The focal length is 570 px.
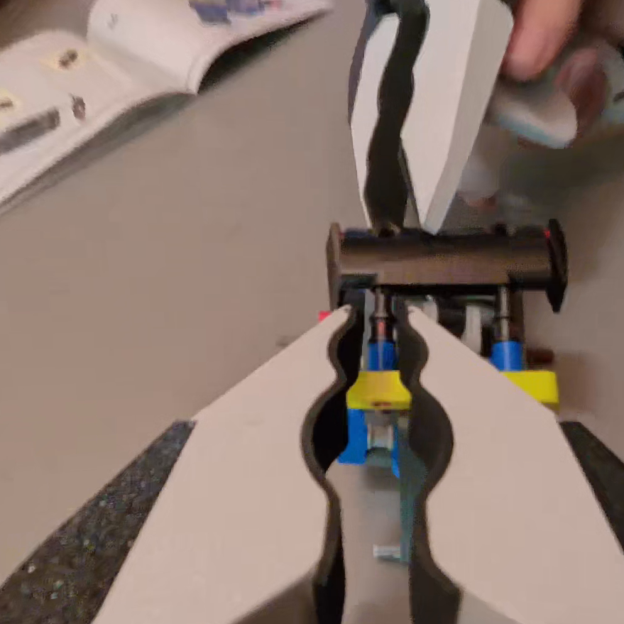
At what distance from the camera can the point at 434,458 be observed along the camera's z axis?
0.329ft

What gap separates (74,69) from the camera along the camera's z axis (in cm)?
35.7

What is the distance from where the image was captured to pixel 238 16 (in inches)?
15.07

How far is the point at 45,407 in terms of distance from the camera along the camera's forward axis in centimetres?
22.6

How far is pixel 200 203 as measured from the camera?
0.293 m

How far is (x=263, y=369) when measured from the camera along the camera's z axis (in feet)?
0.368

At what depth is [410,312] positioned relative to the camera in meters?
0.129
